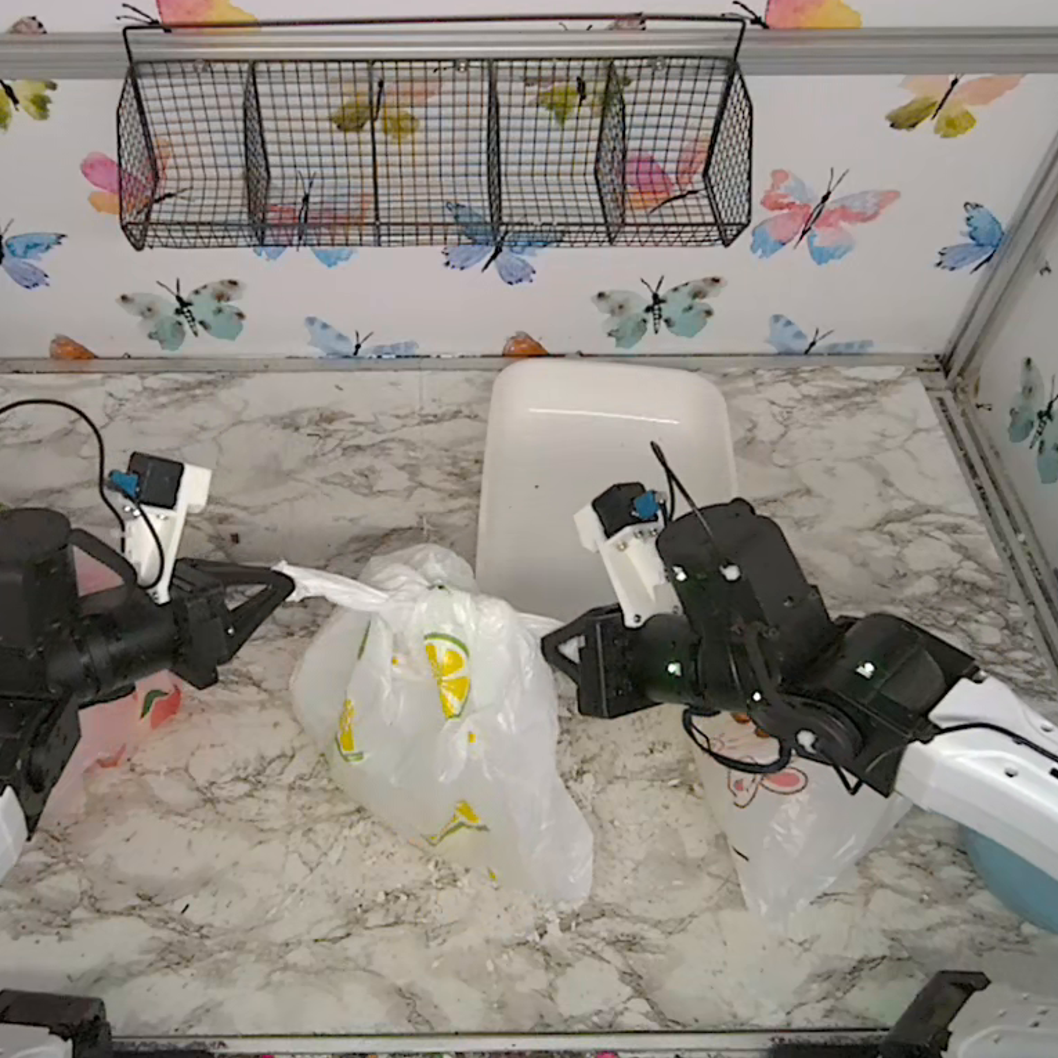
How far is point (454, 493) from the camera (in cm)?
111.3
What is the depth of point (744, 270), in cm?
117.5
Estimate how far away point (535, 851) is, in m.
0.78
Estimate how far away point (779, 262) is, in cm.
116.3
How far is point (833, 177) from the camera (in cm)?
108.7
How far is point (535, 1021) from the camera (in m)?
0.80
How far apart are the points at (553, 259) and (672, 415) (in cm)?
21.8
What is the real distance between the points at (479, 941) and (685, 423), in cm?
57.8
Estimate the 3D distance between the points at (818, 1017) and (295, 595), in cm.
51.5
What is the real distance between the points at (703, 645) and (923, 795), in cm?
14.5
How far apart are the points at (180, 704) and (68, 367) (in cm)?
50.6
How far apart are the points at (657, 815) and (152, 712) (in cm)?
44.4
